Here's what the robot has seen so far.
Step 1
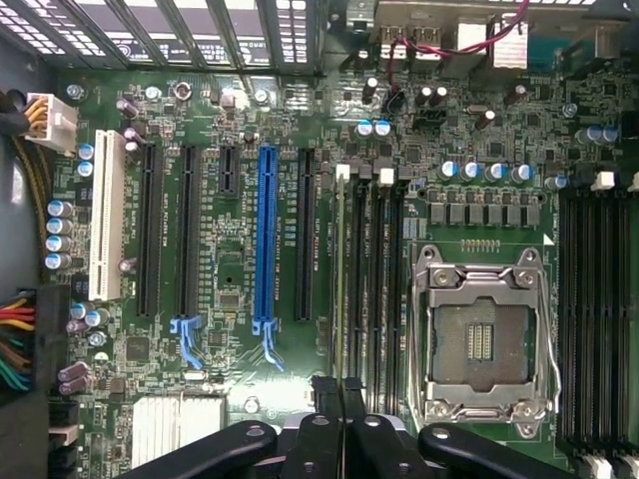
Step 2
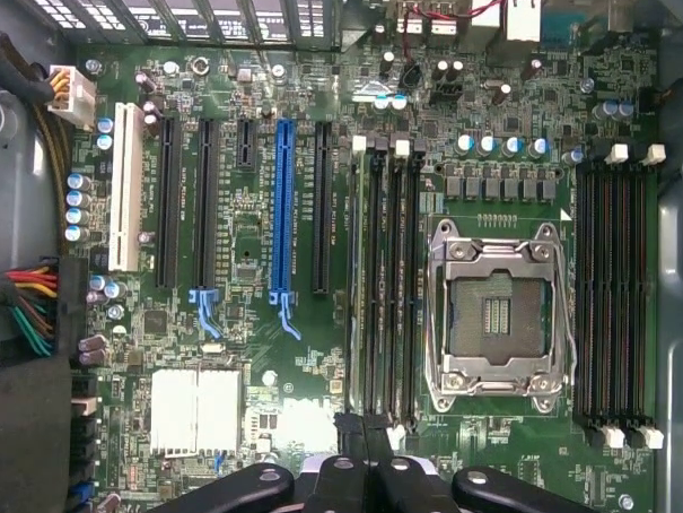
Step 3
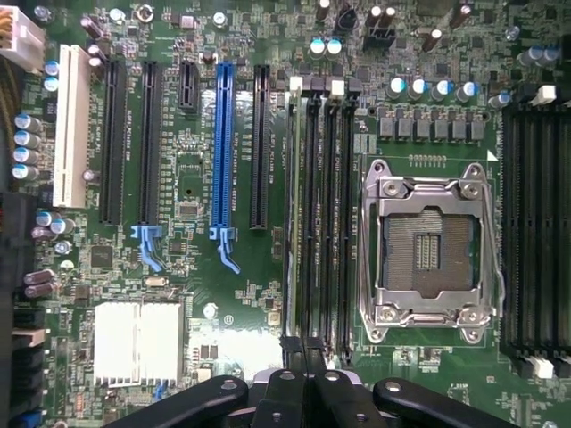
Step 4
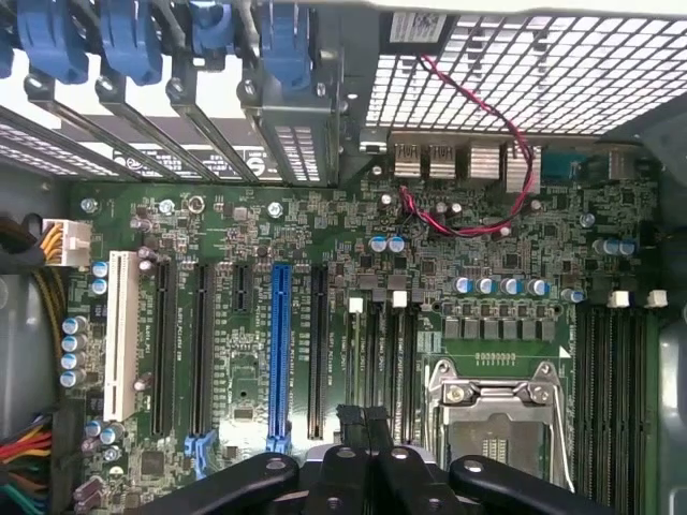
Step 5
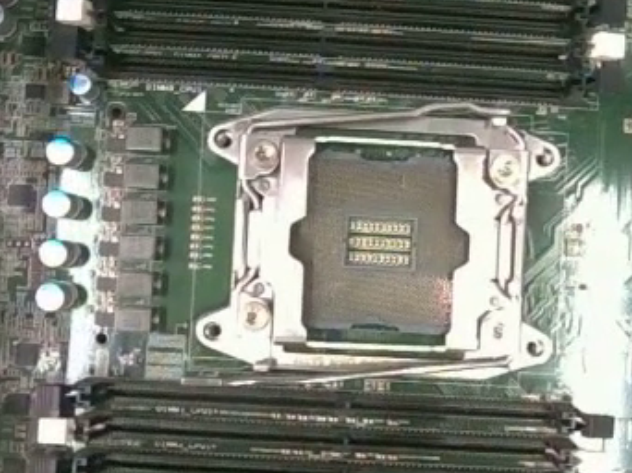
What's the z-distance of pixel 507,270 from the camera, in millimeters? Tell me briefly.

Pixel 507,270 lies at roughly 206 millimetres from the camera.

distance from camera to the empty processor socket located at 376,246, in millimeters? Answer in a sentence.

The image puts the empty processor socket located at 376,246 at a depth of 211 millimetres.

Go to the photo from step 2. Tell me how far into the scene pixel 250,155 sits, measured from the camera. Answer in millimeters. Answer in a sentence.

Seen from the camera, pixel 250,155 lies at a depth of 233 millimetres.

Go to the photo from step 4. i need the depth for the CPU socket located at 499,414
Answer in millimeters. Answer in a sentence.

The camera is separated from the CPU socket located at 499,414 by 224 millimetres.

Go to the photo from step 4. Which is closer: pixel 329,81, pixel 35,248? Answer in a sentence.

Between pixel 329,81 and pixel 35,248, the one that comes first in depth is pixel 329,81.

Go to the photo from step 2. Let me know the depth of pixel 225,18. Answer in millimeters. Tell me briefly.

The depth at pixel 225,18 is 218 millimetres.

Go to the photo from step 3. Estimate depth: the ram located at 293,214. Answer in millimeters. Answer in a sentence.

The estimated depth of the ram located at 293,214 from the camera is 197 millimetres.

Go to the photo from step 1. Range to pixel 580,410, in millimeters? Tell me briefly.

Pixel 580,410 lies at roughly 210 millimetres from the camera.

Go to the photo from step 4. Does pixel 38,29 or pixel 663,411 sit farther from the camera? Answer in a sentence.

Given pixel 38,29 and pixel 663,411, the farther one from the lens is pixel 663,411.

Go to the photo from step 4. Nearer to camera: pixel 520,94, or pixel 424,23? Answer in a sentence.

Of pixel 520,94 and pixel 424,23, the shallower in depth is pixel 424,23.

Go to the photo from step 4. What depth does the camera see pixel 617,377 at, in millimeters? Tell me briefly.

Looking through the camera, pixel 617,377 is about 226 millimetres away.

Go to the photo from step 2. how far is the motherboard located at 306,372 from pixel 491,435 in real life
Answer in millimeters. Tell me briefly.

Straight-line distance, pixel 491,435 to the motherboard located at 306,372: 106 millimetres.

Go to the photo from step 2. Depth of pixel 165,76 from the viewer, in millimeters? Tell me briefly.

The distance from the camera to pixel 165,76 is 242 millimetres.

